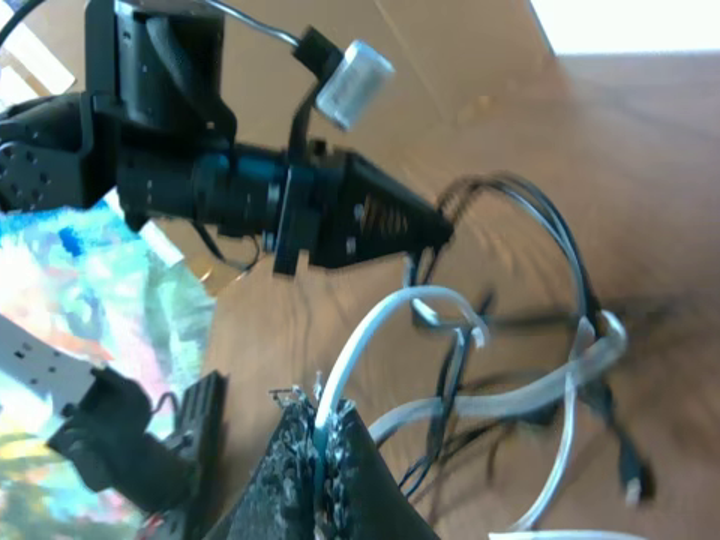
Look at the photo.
What's the depth to the surface at (404, 401)? I need it in m.

0.446 meters

Please report the distance between the lens and the surface at (105, 350). I need it in m.

1.035 meters

Please compute the straight-line distance between the surface at (143, 264) and the surface at (614, 381). I need it in m.

0.889 meters

For this image, determine the depth of the surface at (143, 306). I need it in m.

1.009 meters

which is deeper the surface at (611, 279) or the surface at (614, 381)

the surface at (611, 279)

